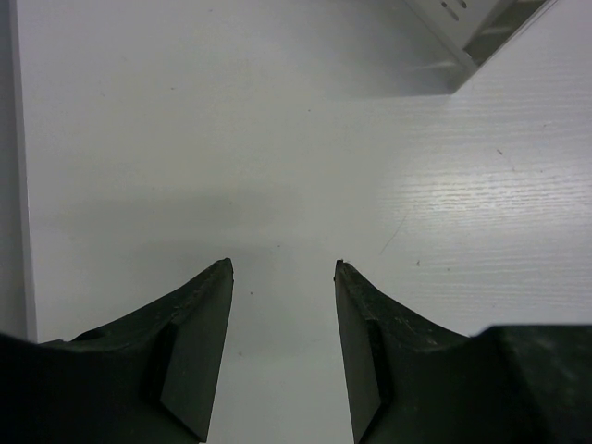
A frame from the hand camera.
- Distance, please: fingertips to the grey strip at (11, 184). Report lengths in millimeters. No need to be exact. Return JSON.
- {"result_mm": 270}
- How far ahead of the fingertips, along the approach axis, is the white slotted box at (472, 23) in millimeters? No need to be exact. Return JSON.
- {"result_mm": 116}
- Which way should the end effector shift to line up with the white slotted box at (472, 23), left or right? Return JSON.
- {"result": "right"}
